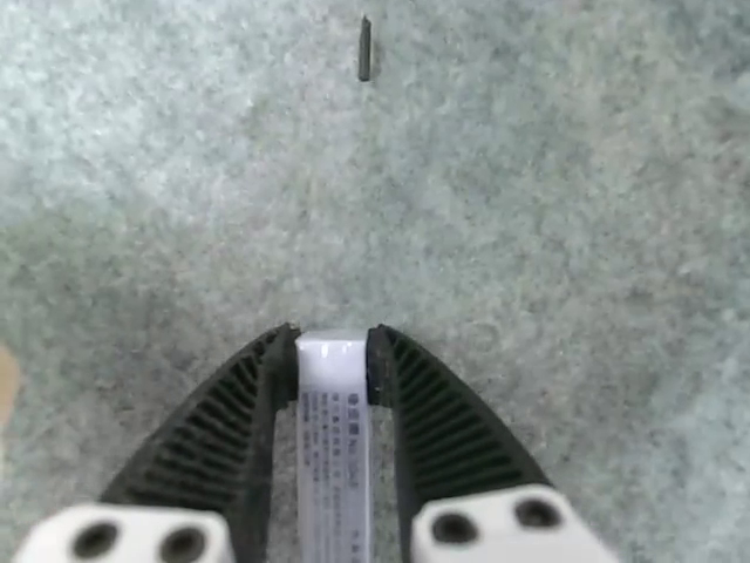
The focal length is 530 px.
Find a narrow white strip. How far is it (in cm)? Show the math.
Pixel: (334, 446)
Endpoints: (297, 446), (369, 446)
Size in pixels = 369 − 297 = 72 px
True size ≈ 1.6 cm
Depth = focal length × true size ÷ size in pixels = 530 × 1.6 ÷ 72 = 11.8 cm
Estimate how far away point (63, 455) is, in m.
0.126
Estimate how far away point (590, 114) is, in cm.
11.5
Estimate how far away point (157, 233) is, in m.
0.120
